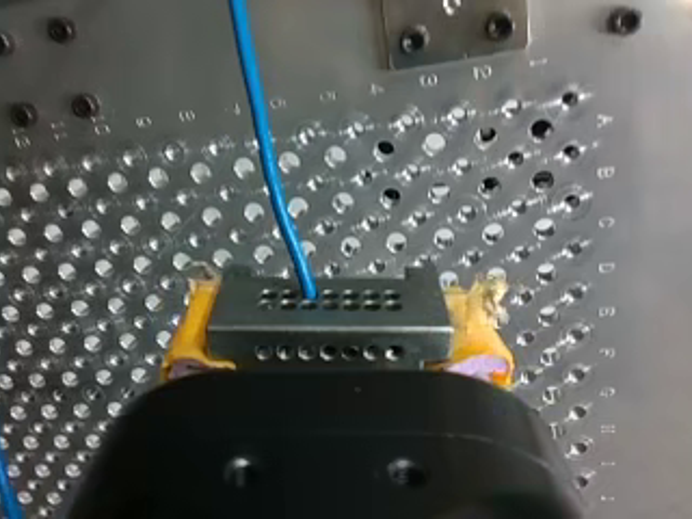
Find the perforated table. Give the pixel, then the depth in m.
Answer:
(33, 269), 0.314 m

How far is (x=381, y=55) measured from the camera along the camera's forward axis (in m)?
0.26

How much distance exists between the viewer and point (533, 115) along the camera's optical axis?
10.51 inches

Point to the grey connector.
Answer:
(329, 318)

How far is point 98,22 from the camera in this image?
0.27 metres

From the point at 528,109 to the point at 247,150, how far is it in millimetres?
117

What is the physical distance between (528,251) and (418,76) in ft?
0.30

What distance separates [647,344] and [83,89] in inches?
10.74

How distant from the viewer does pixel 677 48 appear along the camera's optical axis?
0.25m

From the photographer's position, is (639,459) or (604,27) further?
(639,459)

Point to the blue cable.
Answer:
(271, 163)

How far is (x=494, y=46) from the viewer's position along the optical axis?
0.822 ft

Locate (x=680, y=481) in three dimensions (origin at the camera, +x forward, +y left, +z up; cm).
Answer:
(32.4, -16.5, -11.0)

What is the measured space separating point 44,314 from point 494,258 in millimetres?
221

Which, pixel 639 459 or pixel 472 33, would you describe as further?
pixel 639 459

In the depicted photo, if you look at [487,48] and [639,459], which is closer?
[487,48]

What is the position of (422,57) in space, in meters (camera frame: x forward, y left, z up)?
(0.255, -0.030, 0.078)

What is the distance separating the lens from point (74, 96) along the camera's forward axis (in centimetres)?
27.9

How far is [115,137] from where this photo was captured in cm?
28.3

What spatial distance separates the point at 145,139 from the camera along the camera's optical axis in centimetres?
28.1
